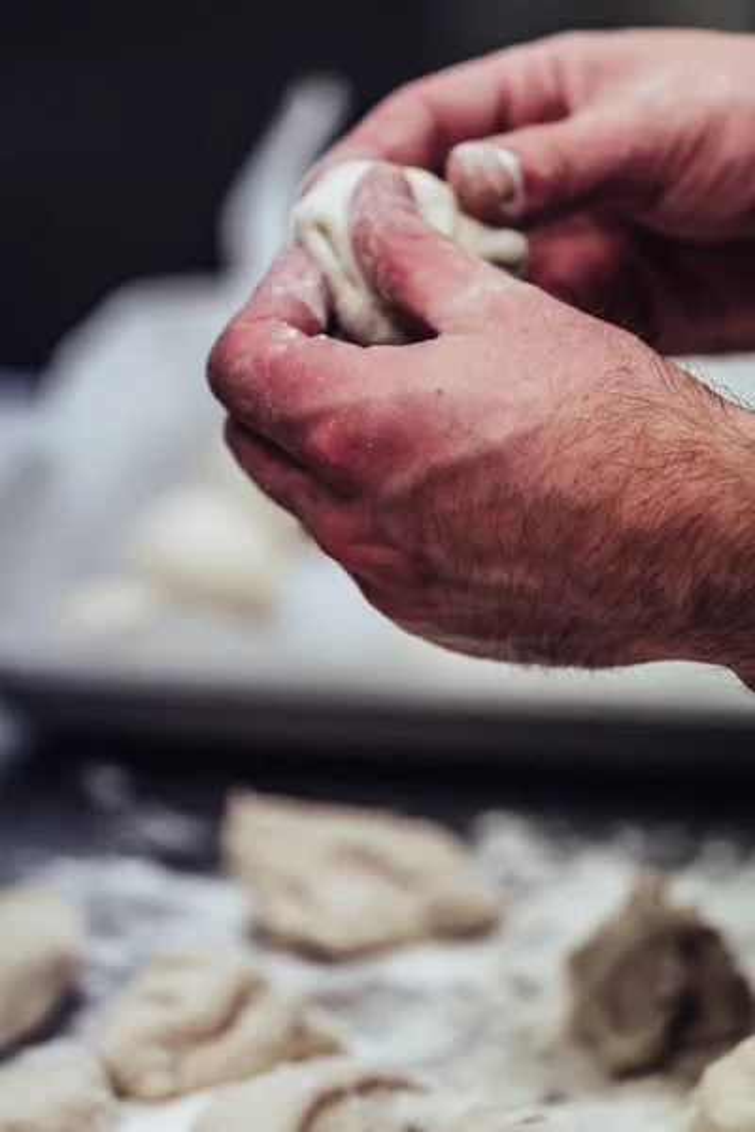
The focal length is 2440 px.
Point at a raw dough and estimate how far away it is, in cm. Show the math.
Pixel: (352, 876)
Opposite edges: (223, 846), (501, 910)
Size in pixels = sqrt((501 - 223)^2 + (910 - 846)^2) = 285 px
Real size: about 8.4 cm
Distance = focal length * real size / size in pixels = 2440 * 8.4 / 285 = 71.9 cm
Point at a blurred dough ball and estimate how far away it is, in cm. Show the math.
Pixel: (208, 551)
Opposite edges: (140, 521), (280, 583)
Size in pixels = sqrt((280 - 140)^2 + (583 - 521)^2) = 153 px
Real size: about 5.5 cm
Distance = focal length * real size / size in pixels = 2440 * 5.5 / 153 = 87.7 cm
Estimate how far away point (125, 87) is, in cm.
108.0
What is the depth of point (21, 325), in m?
1.141
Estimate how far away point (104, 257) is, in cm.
113.4
